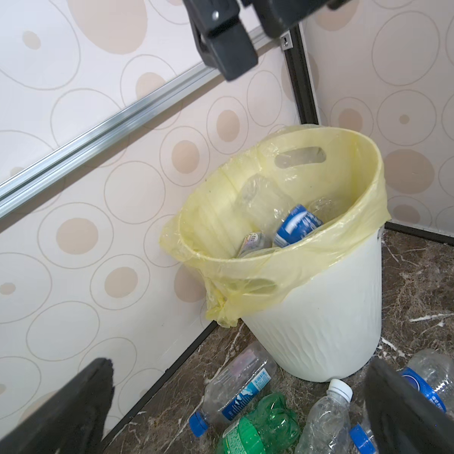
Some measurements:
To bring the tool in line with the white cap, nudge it right.
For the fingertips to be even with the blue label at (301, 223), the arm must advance 23.7 cm.
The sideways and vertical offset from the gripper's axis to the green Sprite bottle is 3.9 cm right and 29.9 cm down.
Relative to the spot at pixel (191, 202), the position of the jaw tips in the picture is lower.
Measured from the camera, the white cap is 37.0 cm away.
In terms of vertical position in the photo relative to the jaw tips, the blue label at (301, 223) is further up.
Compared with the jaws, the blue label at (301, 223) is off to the right.
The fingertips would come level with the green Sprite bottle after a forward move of 13.1 cm.
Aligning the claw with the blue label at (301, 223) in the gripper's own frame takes 8.5 cm right and 5.7 cm down.
